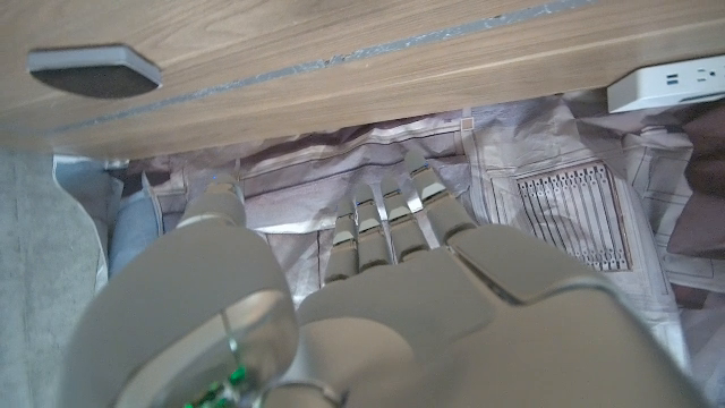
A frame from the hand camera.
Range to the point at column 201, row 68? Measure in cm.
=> 32.8 cm
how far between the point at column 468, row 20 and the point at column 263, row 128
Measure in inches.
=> 18.0 in
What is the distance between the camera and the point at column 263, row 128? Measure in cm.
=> 58.2 cm
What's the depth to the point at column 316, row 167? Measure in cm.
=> 60.2 cm
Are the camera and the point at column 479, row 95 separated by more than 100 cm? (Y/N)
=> N
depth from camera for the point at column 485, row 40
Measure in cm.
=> 30.3 cm
